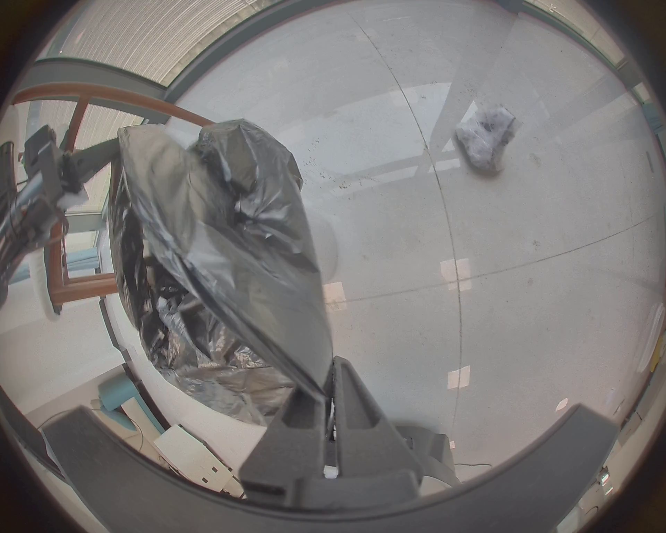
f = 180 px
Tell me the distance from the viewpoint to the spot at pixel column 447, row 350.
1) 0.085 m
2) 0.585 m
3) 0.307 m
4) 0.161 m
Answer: 3)
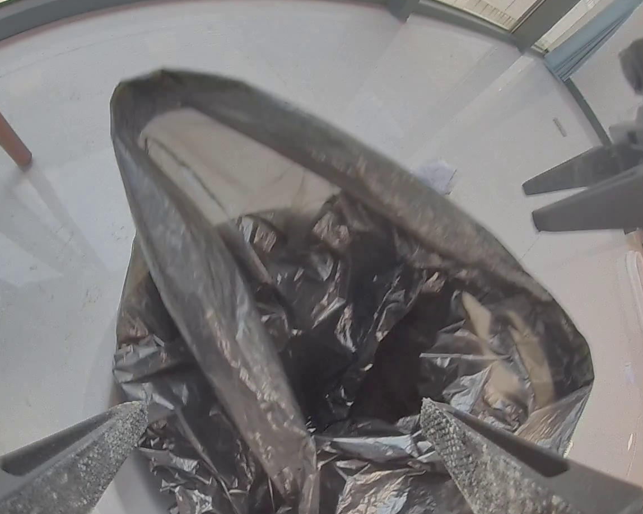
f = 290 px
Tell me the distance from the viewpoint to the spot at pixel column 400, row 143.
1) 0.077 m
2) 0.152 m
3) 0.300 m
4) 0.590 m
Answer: 4)
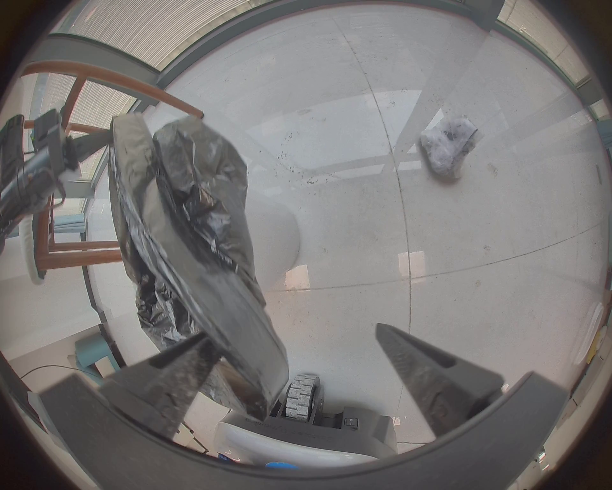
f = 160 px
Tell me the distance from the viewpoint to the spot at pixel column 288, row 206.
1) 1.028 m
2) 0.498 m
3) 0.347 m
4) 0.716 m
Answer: 3)
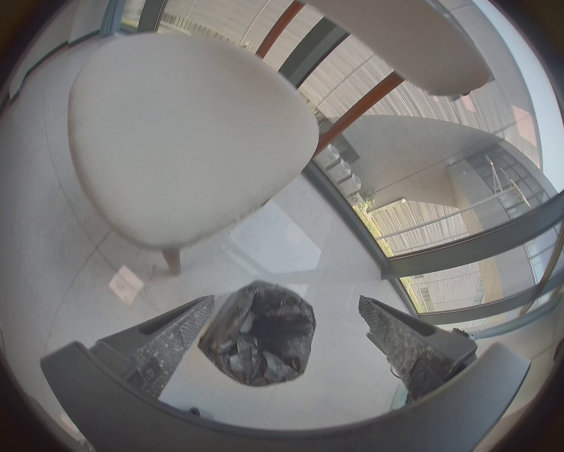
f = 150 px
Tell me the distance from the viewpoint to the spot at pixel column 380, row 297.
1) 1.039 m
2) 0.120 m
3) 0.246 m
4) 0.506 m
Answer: 1)
